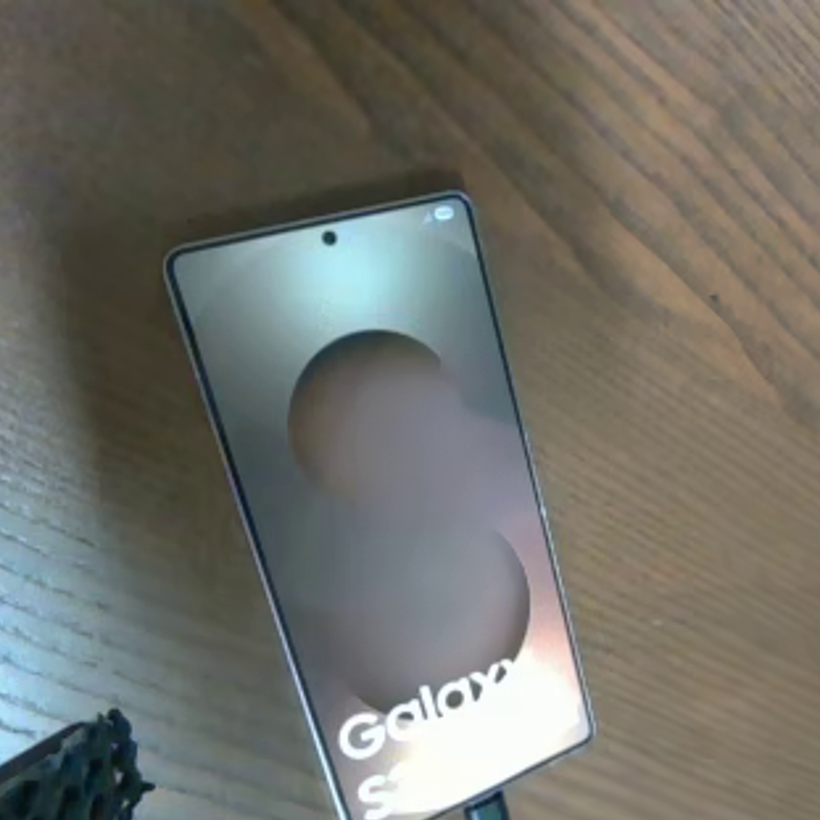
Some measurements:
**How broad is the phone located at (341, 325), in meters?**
Somewhere near 0.08 m.

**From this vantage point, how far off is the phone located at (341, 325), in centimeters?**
I'd say 21 cm.

